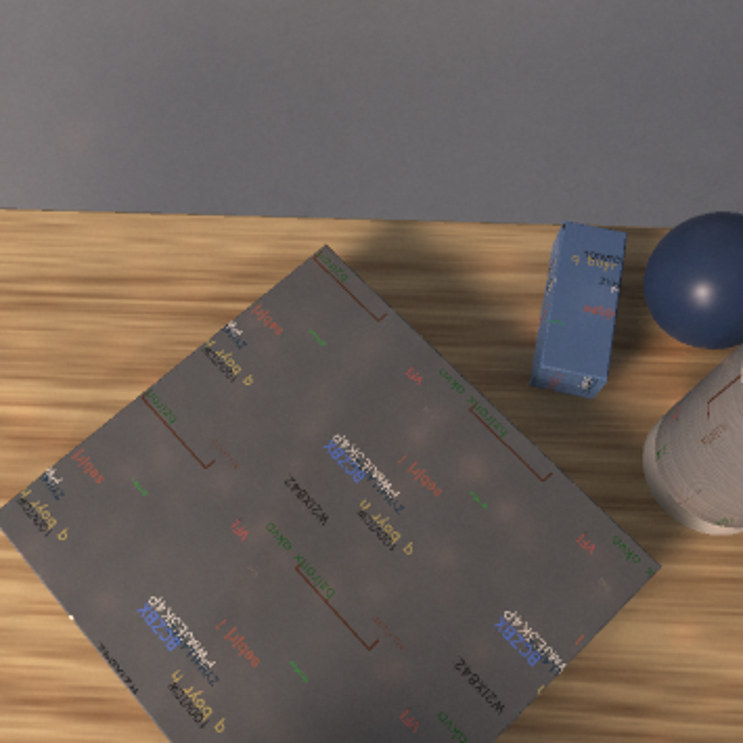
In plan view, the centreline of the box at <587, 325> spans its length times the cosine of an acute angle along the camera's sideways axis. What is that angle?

~78 deg.

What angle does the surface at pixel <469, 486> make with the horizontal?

~0 deg.

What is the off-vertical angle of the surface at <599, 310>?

~90 deg.

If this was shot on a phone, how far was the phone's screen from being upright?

~68 deg.

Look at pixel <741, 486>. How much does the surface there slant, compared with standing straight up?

~0 deg.

